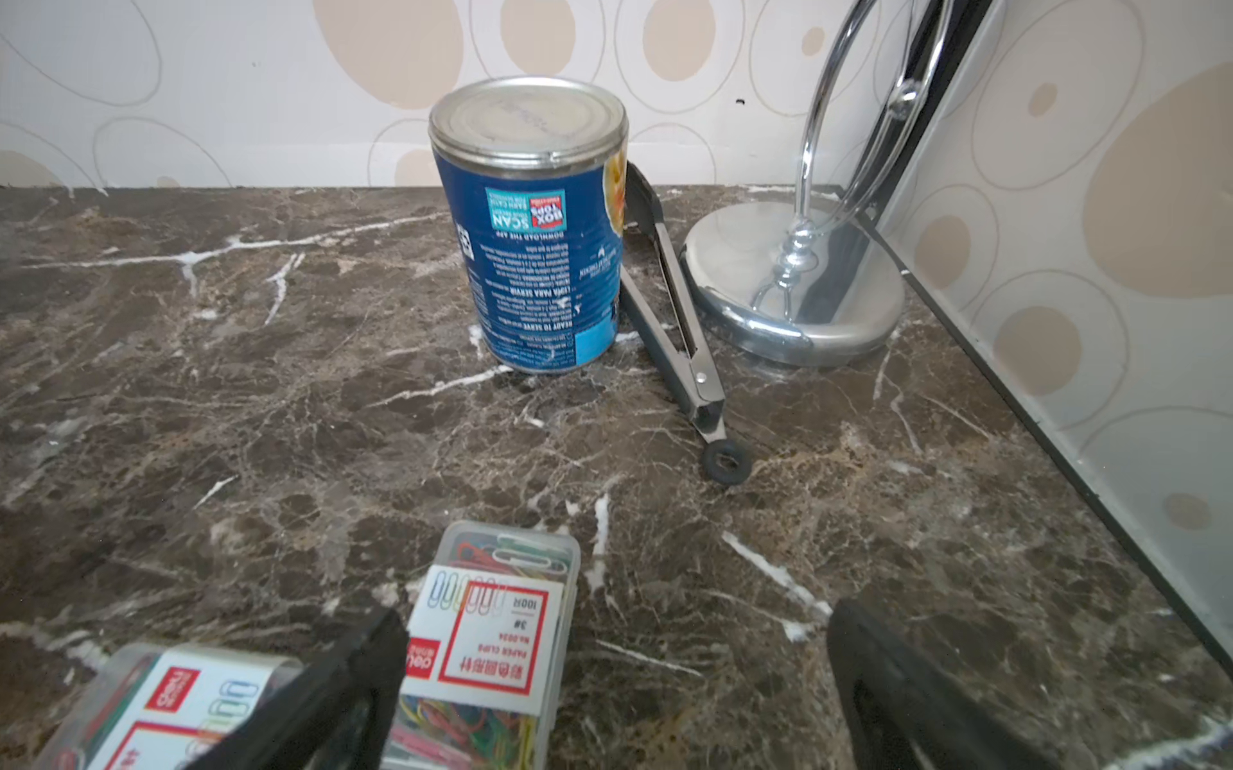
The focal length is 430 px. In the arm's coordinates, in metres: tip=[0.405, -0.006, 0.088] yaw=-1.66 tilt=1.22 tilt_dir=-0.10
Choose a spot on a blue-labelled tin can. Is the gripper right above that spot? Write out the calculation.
Blue-labelled tin can: at (528, 137)
Spot straight below the gripper: (608, 698)
Error right in the image: about -0.037 m
Error up in the image: about 0.155 m
Image right, in the arm's axes = (cos(yaw), sin(yaw)) = (cos(-1.66), sin(-1.66)) = (-0.089, -0.996)
Image up, in the arm's axes = (-sin(yaw), cos(yaw)) = (0.996, -0.089)
Move = error right * image right + error up * image up = -0.037 * (-0.089, -0.996) + 0.155 * (0.996, -0.089) = (0.158, 0.023) m
Goal = tip + move = (0.405, -0.006) + (0.158, 0.023) = (0.563, 0.017) m
Length of the move = sqrt(0.158^2 + 0.023^2) = 0.160 m
Lined up (within 0.02 m)? 0.160 >= 0.02, so no
